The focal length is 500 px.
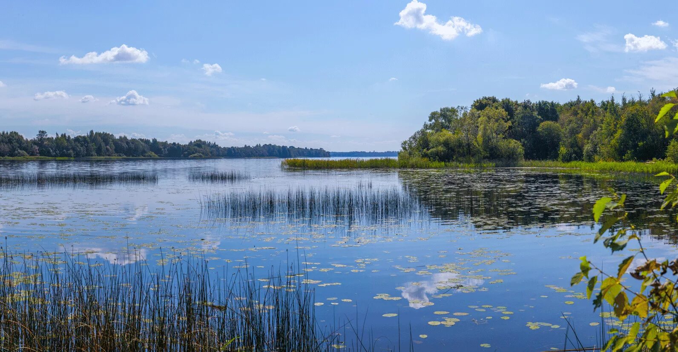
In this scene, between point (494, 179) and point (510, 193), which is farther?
point (494, 179)

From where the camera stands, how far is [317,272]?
8016 millimetres

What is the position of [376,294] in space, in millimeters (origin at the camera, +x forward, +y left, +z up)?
(6848, -521, -1641)

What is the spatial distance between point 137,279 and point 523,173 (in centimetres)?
3543

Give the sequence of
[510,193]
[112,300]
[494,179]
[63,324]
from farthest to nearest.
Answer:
1. [494,179]
2. [510,193]
3. [112,300]
4. [63,324]

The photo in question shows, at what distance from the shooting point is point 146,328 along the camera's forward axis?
4.82 m

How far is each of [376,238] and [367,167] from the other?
43.8 metres

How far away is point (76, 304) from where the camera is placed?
5.12 metres

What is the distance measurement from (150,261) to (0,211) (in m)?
10.1

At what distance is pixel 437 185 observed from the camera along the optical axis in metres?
26.1

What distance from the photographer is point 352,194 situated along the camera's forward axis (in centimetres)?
1934

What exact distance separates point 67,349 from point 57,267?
3.80m

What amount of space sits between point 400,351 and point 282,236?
6.51m

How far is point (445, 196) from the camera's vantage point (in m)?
20.3

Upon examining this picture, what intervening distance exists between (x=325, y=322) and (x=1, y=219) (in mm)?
12230

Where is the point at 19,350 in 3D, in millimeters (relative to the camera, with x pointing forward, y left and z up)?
(4324, 2788, -1519)

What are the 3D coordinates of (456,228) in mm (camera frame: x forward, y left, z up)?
(12445, -2956, -1315)

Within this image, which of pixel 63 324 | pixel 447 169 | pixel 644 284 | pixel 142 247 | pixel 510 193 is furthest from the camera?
pixel 447 169

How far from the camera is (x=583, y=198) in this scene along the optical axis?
18875mm

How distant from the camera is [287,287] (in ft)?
16.5

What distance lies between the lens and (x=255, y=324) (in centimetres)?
479

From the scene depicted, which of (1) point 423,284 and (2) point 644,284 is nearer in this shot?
(2) point 644,284

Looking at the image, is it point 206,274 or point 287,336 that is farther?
point 206,274
